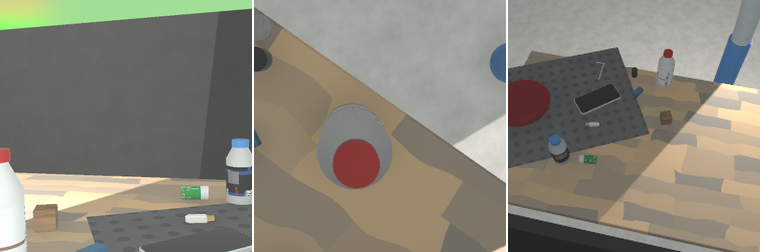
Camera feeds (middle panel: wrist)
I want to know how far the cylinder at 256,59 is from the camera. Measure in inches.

16.2 in

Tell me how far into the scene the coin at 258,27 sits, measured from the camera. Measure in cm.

43.9 cm

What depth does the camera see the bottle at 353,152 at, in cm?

31.2 cm

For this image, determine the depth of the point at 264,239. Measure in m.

0.466 m

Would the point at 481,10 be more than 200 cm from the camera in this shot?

no

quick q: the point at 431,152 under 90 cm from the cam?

yes

